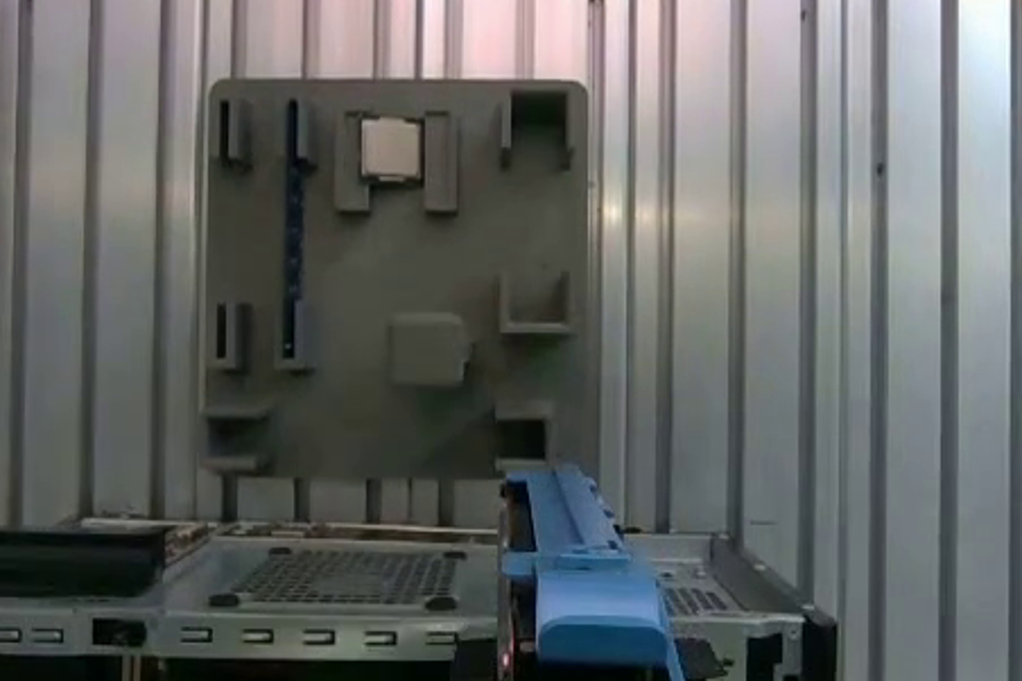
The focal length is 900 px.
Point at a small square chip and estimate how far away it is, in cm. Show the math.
Location: (390, 148)
Edges: (391, 118), (391, 182)
Apparent size = 182 - 118 = 64 px
Real size: about 3.4 cm
Distance = focal length * real size / apparent size = 900 * 3.4 / 64 = 47.8 cm
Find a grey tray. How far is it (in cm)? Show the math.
Location: (394, 236)
Edges: (400, 479), (403, 83)
Apparent size = sqrt((403 - 400)^2 + (479 - 83)^2) = 396 px
Real size: about 21.5 cm
Distance = focal length * real size / apparent size = 900 * 21.5 / 396 = 48.9 cm
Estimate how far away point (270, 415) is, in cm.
47.9
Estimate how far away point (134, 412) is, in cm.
49.6
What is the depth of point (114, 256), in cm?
49.7
